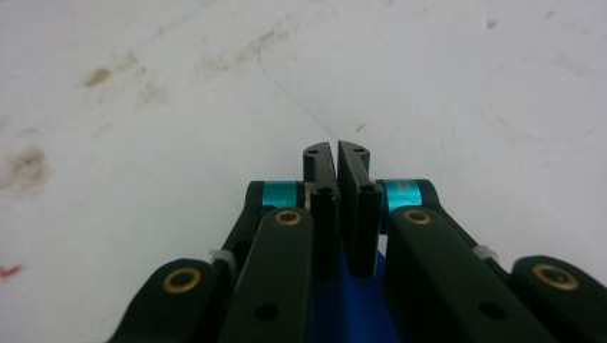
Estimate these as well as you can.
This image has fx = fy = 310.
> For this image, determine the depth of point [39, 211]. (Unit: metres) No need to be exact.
0.15 metres.
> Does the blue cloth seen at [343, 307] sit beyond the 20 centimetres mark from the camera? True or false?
False.
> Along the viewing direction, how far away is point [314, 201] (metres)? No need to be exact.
0.08 metres.
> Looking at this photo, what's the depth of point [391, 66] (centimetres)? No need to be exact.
17 centimetres.
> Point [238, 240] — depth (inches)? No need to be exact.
3 inches.
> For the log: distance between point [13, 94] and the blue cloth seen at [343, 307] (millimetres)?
231 millimetres.
